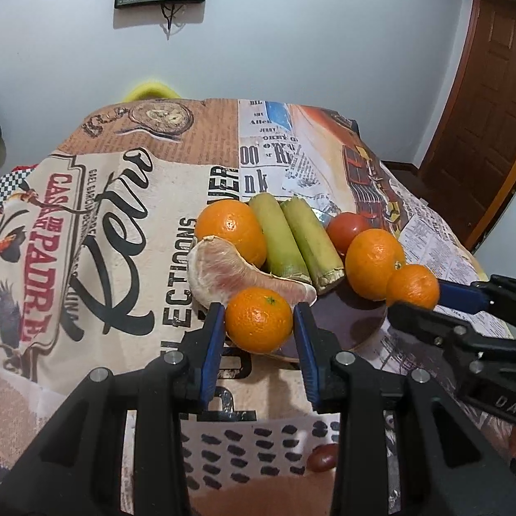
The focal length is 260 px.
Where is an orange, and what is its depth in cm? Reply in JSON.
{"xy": [259, 317], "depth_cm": 10.7}
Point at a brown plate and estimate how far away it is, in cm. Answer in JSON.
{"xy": [351, 317], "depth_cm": 21.1}
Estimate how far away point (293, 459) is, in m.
0.124
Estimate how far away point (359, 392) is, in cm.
6.0
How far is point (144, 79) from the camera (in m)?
0.902
